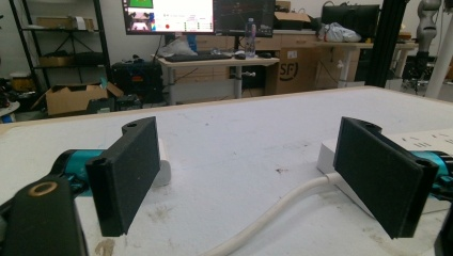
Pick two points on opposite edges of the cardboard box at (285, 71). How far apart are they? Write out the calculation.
Actual size ≈ 59.4 cm
Opposite edges: (267, 71), (315, 71)
Size in pixels = 315 - 267 = 48 px
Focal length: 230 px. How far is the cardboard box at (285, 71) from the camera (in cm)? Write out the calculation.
Depth = focal length × actual size / size in pixels = 230 × 59.4 / 48 = 284.6 cm
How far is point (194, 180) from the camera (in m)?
0.224
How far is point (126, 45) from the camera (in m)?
2.771
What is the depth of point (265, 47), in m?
2.801
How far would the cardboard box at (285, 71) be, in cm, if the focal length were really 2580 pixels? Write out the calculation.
Depth = focal length × actual size / size in pixels = 2580 × 59.4 / 48 = 3192.8 cm
